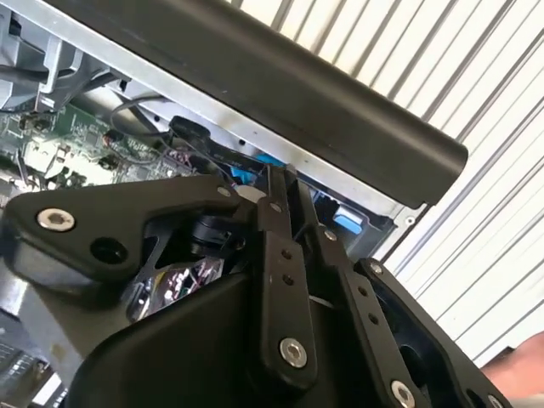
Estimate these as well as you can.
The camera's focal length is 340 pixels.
1. Which would the camera see as farther away: the spot at column 433, row 150 or the spot at column 254, row 286?
The spot at column 433, row 150.
2. closer to camera: the spot at column 381, row 297 or the spot at column 23, row 251?
The spot at column 23, row 251.
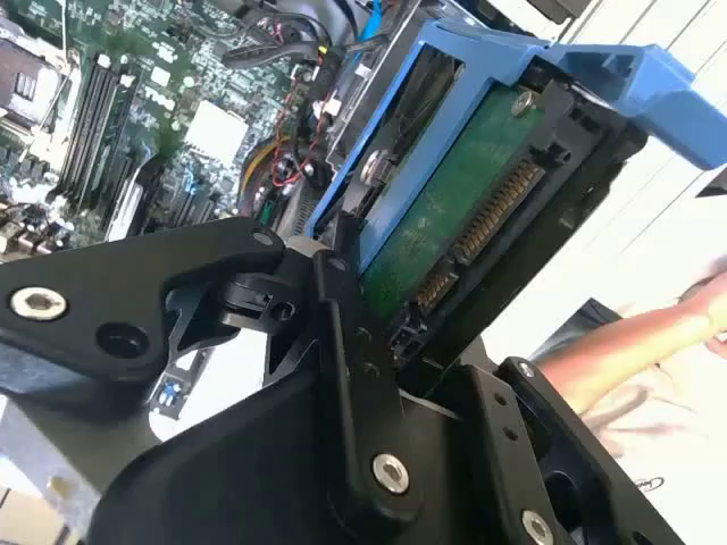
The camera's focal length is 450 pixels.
3. Which would the camera see as farther away: the spot at column 331, row 139 or the spot at column 92, row 67?
The spot at column 92, row 67.
4. closer to camera: the spot at column 521, row 127 or the spot at column 623, row 201?
The spot at column 521, row 127.
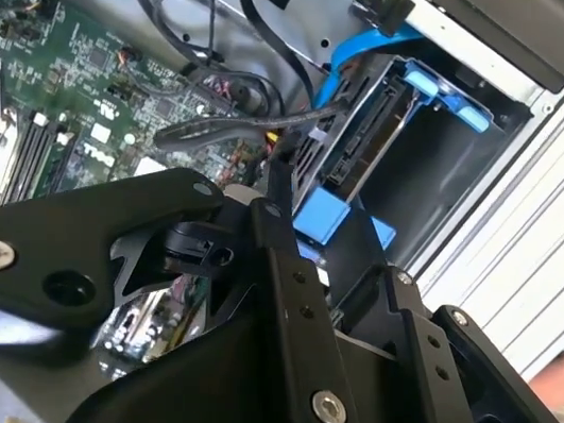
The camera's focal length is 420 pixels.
5. Which would the camera see as farther away: the spot at column 205, row 74 or the spot at column 56, row 378?
The spot at column 205, row 74.
6. closer to camera: the spot at column 448, row 150 or the spot at column 403, row 415?
The spot at column 403, row 415.
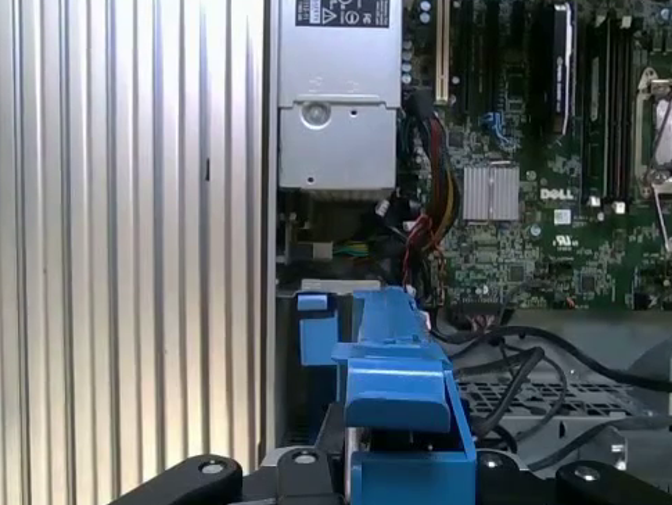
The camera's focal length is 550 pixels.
7. Which would the camera see as farther away: the spot at column 642, row 54 or the spot at column 398, row 38?
The spot at column 642, row 54.
8. closer to camera: the spot at column 60, row 40 or the spot at column 342, row 179?
The spot at column 342, row 179.
